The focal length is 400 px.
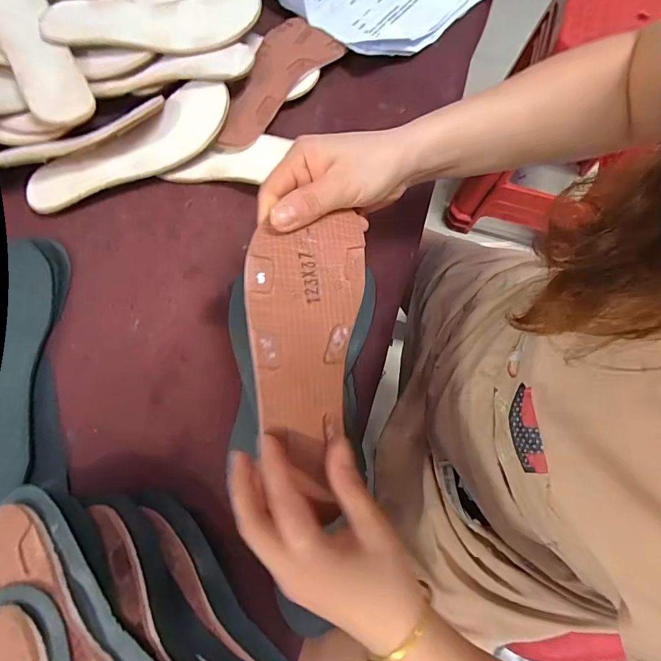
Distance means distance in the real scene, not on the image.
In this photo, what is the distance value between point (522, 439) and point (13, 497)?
38.1 cm

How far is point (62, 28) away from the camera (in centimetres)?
42.2

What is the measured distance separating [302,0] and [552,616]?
71.1 centimetres

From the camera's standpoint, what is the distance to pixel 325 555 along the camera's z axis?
0.231m

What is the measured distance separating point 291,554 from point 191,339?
229 millimetres

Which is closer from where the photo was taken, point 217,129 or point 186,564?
point 186,564

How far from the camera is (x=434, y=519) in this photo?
42.2cm

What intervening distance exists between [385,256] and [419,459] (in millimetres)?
237

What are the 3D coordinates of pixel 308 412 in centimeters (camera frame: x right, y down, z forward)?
(-1.5, 5.7, 27.7)

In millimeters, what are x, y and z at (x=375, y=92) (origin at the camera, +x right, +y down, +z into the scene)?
(53, -282, 476)

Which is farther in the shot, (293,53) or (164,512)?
(293,53)

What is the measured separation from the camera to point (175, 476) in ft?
1.168

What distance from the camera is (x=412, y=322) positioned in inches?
21.76

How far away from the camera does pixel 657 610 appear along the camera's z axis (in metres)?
0.164

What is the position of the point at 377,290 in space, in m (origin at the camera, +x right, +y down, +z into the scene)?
(0.047, -0.040, 0.409)

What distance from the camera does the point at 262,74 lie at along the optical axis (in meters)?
0.437

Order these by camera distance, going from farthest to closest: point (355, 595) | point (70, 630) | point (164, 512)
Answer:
point (164, 512) → point (70, 630) → point (355, 595)

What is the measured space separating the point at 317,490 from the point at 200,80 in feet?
1.376

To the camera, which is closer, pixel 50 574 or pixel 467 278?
pixel 50 574

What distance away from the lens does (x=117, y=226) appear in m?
0.425

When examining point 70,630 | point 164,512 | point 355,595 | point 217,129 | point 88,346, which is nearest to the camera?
point 355,595

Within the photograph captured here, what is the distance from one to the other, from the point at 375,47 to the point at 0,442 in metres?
0.547

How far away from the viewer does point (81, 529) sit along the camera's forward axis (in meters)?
0.288
